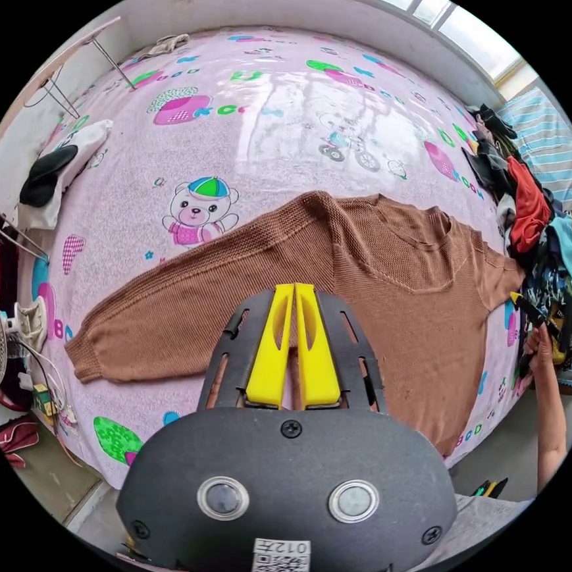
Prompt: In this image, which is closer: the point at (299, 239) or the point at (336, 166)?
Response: point at (299, 239)

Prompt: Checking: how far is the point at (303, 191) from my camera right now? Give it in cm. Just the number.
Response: 26.3

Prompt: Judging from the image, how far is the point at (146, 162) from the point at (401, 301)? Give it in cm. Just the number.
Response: 51.0

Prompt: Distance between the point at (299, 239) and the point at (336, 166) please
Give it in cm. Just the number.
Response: 16.8

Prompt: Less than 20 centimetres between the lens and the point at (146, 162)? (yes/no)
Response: No

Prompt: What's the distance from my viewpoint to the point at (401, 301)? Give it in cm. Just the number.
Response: 25.0

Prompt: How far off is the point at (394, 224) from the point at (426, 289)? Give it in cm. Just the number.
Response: 12.1

